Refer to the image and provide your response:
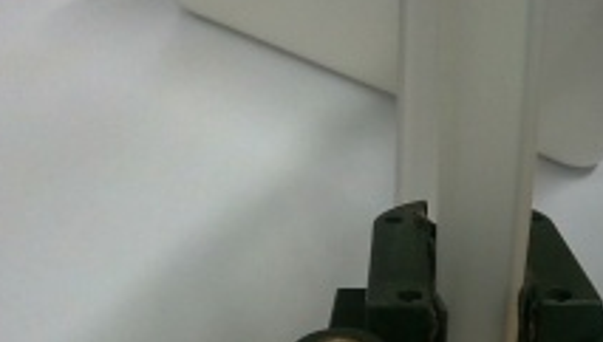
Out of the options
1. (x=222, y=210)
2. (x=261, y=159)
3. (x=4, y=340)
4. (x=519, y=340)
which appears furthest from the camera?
(x=261, y=159)

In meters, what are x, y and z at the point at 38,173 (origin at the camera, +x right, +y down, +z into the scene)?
(-0.116, 0.002, 0.298)

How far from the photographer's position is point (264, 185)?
0.289 m

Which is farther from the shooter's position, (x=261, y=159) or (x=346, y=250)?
(x=261, y=159)

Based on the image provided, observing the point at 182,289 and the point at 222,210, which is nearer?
the point at 182,289

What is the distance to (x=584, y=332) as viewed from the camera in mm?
73

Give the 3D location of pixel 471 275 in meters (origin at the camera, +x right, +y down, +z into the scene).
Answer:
(0.021, 0.013, 0.074)

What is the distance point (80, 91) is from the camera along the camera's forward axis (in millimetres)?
341

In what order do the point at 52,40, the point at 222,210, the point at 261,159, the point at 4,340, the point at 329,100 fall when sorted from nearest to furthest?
the point at 4,340 → the point at 222,210 → the point at 261,159 → the point at 329,100 → the point at 52,40

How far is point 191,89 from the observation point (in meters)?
0.340

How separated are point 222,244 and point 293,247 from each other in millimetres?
29

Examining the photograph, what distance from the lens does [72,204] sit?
28.4cm

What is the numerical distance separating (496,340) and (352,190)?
209mm

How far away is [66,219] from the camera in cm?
27.8

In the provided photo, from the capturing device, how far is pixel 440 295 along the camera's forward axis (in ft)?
0.258

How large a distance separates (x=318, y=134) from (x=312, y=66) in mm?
55

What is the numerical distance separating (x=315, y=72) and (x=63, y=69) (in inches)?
5.20

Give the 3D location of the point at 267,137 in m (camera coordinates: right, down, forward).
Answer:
(-0.015, -0.016, 0.312)

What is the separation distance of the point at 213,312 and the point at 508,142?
7.58 inches

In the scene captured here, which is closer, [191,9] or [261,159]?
[261,159]

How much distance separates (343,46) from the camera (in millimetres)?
324

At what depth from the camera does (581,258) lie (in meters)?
0.251

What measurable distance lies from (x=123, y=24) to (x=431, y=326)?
345 mm
